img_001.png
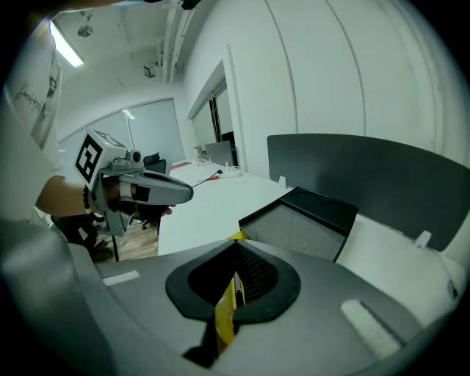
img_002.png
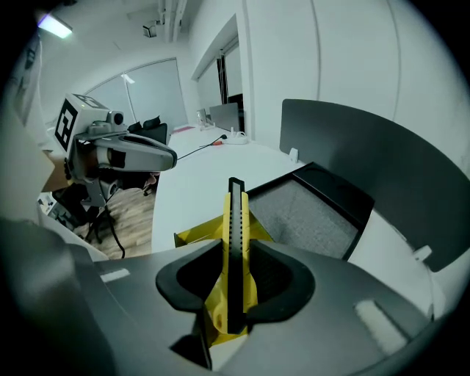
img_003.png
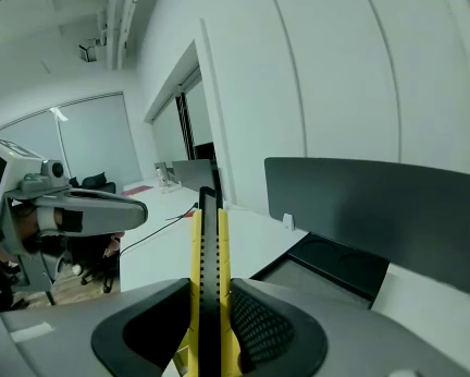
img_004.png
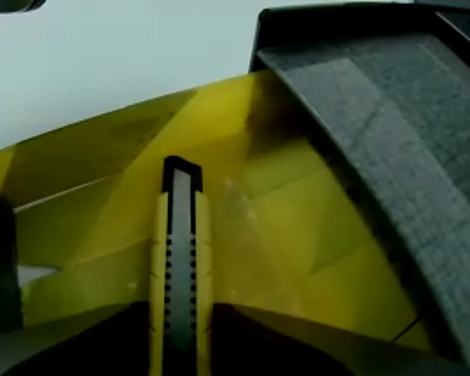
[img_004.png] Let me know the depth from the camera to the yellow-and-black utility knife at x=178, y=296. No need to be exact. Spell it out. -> Eleven centimetres
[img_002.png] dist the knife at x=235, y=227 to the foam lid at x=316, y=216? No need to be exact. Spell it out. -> Seventeen centimetres
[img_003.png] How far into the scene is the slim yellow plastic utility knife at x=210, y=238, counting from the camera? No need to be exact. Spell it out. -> Twelve centimetres
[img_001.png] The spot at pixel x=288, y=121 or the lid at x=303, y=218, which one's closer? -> The lid at x=303, y=218
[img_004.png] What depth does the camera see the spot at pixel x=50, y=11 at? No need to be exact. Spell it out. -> Twenty-three centimetres
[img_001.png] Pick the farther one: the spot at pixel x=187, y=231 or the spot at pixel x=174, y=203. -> The spot at pixel x=187, y=231
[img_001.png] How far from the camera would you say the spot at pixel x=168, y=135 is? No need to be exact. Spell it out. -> Two hundred thirty-seven centimetres
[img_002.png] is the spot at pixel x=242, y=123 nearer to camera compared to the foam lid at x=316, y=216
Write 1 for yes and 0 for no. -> 0
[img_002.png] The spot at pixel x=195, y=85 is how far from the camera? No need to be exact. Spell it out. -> One hundred ninety-six centimetres
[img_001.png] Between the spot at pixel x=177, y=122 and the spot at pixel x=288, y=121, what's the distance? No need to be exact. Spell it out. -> Two hundred eighty-five centimetres
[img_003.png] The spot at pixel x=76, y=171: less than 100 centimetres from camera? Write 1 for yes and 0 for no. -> 0
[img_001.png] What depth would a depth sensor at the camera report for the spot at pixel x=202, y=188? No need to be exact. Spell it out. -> Sixty-nine centimetres
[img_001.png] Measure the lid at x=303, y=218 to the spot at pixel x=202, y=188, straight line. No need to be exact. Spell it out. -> Fifty-nine centimetres
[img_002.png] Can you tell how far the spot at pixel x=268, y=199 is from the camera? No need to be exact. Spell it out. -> Twenty-three centimetres
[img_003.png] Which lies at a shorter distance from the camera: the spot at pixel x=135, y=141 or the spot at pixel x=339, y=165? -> The spot at pixel x=339, y=165
